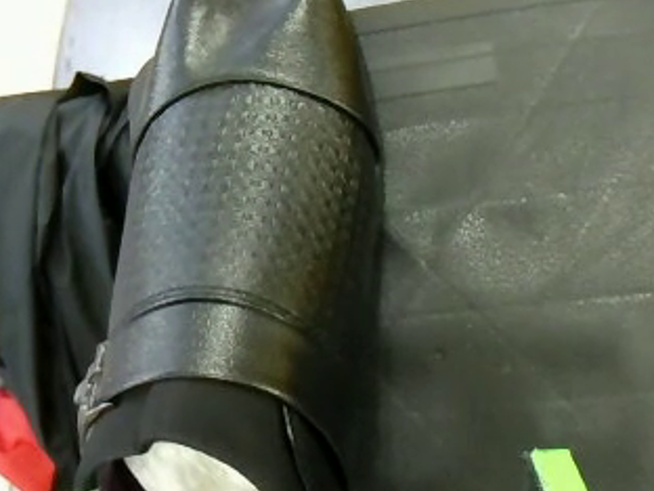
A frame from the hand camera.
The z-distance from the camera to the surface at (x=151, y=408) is 178 mm.
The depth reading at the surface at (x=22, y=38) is 1832 mm.
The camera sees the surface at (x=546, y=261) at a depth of 244 mm.
